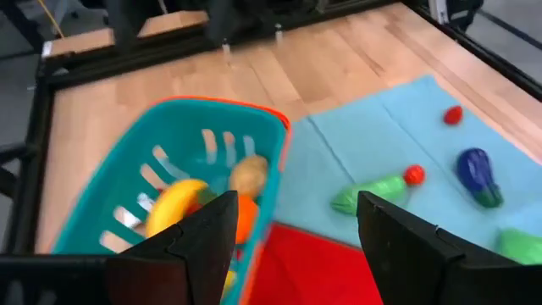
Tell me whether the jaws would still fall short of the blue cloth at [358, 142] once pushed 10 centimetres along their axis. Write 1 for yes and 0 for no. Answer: 1
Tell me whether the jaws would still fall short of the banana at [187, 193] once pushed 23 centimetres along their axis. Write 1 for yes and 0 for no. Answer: 0
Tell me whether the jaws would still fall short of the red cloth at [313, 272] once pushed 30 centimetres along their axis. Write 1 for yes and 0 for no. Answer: 0
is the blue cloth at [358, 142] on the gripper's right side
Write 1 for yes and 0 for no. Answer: 1
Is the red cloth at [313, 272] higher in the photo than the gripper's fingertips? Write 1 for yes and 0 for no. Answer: 0
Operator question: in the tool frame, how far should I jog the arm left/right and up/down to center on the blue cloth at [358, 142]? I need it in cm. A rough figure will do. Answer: 10 right, 6 down
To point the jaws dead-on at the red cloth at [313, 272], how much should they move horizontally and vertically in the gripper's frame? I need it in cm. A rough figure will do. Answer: 3 right, 15 down
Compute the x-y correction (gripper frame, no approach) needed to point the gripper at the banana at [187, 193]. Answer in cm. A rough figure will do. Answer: 11 left, 9 down
